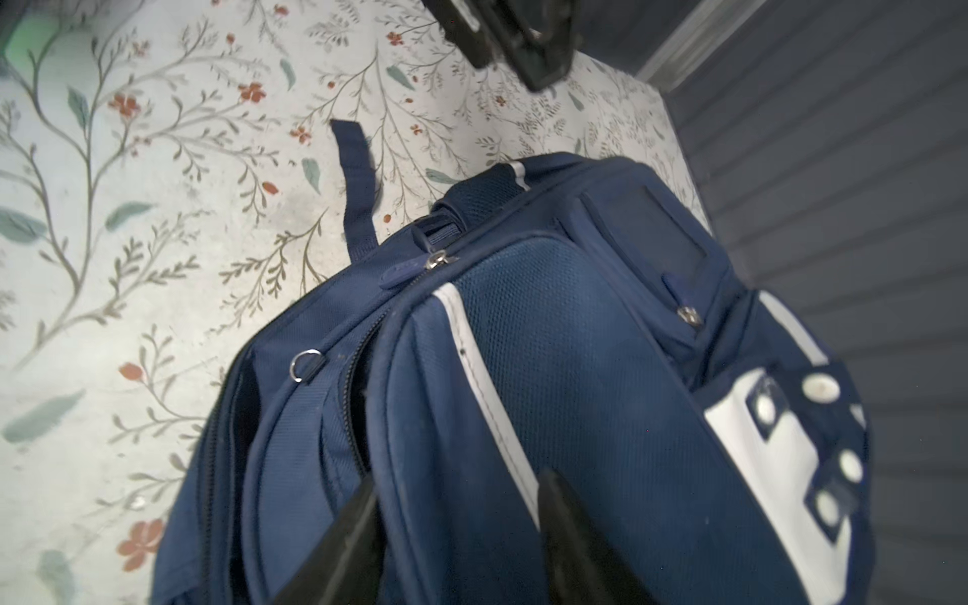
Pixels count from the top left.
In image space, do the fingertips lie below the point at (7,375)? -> Yes.
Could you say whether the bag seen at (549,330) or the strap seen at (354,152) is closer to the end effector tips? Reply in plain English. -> The bag is closer.
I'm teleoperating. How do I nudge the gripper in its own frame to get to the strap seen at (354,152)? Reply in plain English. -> Shift 0.091 m to the left, 0.059 m up and 0.243 m forward.
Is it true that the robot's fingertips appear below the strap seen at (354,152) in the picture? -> Yes.
